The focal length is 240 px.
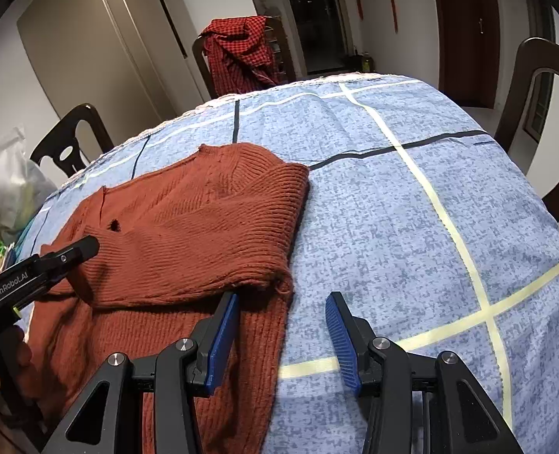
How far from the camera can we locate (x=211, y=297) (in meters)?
0.135

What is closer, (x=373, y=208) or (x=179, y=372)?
(x=179, y=372)

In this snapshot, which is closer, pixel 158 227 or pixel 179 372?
pixel 179 372

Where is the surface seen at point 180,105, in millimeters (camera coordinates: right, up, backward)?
(-446, 552, -914)

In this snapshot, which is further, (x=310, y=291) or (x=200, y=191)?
(x=200, y=191)

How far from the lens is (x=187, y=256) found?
0.154 m

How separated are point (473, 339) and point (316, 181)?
0.160 m

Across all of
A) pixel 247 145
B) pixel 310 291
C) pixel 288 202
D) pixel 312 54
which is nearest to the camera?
pixel 310 291

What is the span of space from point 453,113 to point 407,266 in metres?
0.218

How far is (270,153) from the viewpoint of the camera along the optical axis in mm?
215

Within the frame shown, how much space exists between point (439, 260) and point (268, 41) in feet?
3.468

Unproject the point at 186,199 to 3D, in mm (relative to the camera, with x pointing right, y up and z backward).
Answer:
(-86, 26, -209)

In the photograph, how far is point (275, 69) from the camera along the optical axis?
862mm

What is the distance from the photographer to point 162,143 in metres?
0.310

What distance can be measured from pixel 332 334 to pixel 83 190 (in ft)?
1.549

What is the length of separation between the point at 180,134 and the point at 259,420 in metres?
0.344

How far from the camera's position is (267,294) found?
127 millimetres

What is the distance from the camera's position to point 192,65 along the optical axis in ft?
3.392

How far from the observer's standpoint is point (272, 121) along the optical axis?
27.1 centimetres

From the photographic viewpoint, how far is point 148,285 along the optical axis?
0.490ft

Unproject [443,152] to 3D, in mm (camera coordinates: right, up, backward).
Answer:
(147, 69, -171)

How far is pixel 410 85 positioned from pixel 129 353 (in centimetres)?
43.8

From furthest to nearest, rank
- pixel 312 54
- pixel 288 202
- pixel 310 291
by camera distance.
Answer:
1. pixel 312 54
2. pixel 288 202
3. pixel 310 291
